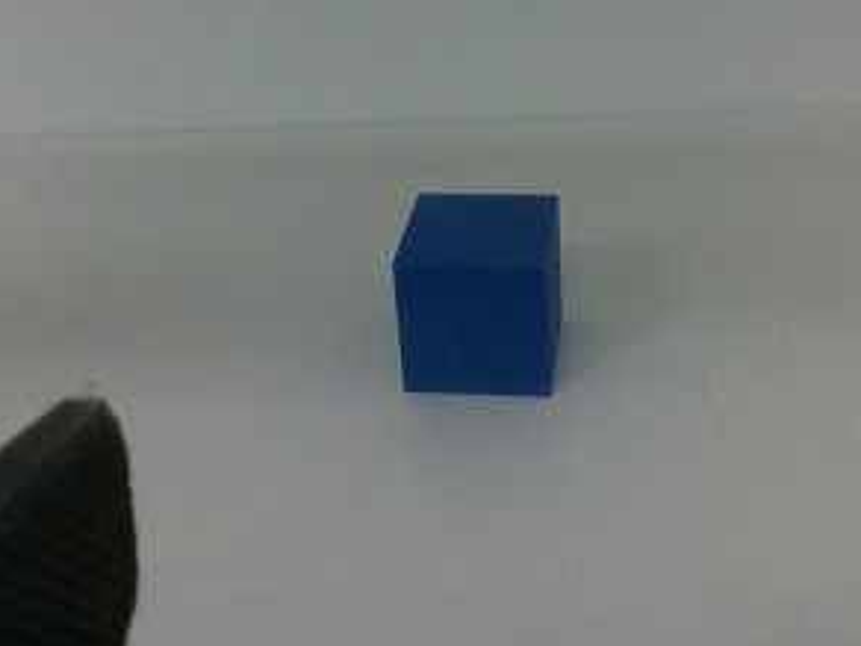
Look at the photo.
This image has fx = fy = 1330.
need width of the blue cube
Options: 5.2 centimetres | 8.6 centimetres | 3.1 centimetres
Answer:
5.2 centimetres
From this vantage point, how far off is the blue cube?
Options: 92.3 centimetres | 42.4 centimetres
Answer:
42.4 centimetres
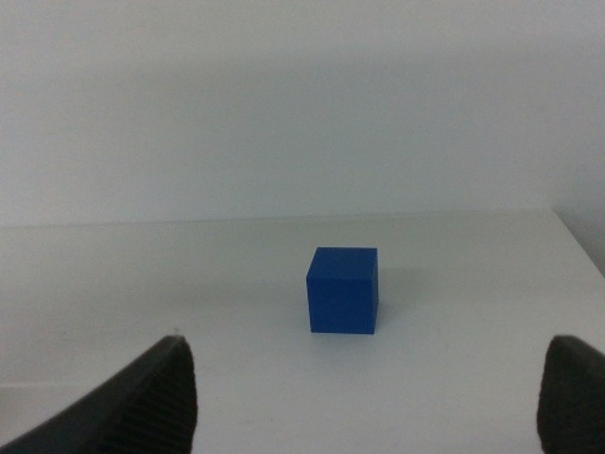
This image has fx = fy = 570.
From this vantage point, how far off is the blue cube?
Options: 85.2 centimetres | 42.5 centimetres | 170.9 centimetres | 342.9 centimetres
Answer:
42.5 centimetres
